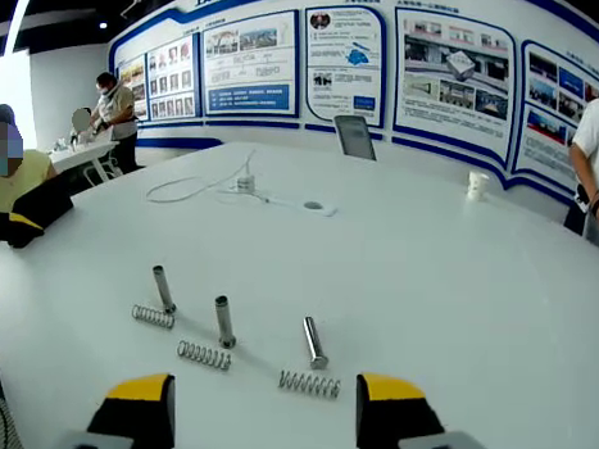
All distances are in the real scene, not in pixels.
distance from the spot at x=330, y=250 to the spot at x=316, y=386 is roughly 232 millimetres
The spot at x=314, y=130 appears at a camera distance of 2325 millimetres.
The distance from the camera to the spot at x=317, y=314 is 284 millimetres.
